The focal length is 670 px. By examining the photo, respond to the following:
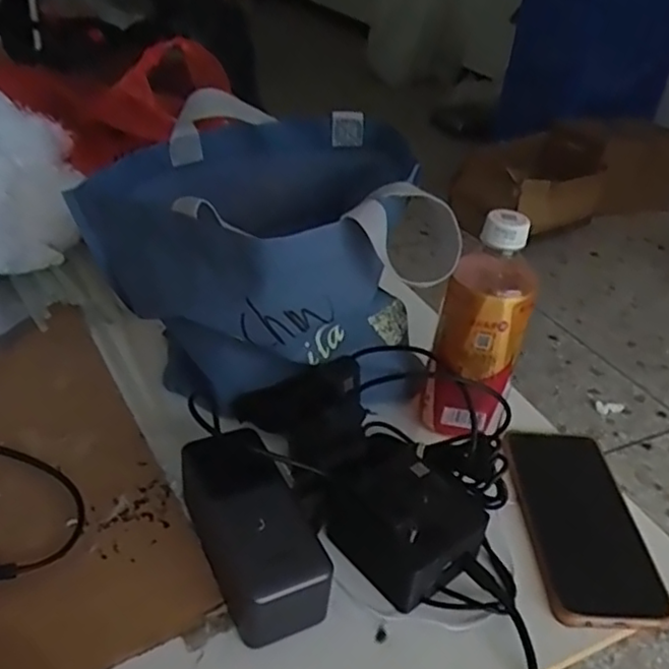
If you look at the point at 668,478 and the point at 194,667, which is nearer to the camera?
the point at 194,667

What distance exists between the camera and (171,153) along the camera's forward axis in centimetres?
51.9

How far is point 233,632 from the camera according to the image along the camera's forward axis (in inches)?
15.59

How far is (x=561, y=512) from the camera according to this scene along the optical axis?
2.311 ft

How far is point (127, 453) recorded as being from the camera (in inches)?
20.30

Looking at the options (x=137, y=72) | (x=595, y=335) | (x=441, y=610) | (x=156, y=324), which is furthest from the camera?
(x=595, y=335)

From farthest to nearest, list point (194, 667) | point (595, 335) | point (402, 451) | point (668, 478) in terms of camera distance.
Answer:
1. point (595, 335)
2. point (668, 478)
3. point (402, 451)
4. point (194, 667)

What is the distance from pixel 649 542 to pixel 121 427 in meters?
0.401

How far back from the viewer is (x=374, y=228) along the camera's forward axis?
0.425 meters

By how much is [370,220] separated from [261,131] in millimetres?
179

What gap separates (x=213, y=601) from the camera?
40.9cm

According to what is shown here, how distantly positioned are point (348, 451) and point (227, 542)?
0.108 meters

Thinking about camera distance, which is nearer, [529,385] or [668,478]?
[668,478]

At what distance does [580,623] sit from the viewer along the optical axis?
0.420m

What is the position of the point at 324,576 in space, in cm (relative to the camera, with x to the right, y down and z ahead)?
(-0.5, 13.7, 38.0)

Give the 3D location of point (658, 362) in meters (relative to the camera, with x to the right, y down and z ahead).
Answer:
(1.105, 0.095, 2.292)

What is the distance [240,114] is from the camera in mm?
529

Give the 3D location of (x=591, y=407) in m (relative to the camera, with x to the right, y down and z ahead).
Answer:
(0.770, 0.218, 2.014)

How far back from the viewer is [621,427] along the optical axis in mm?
1936

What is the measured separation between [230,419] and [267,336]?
12.0 centimetres

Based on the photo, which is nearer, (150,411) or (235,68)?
(150,411)

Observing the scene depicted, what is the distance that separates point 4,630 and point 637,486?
1.658 m
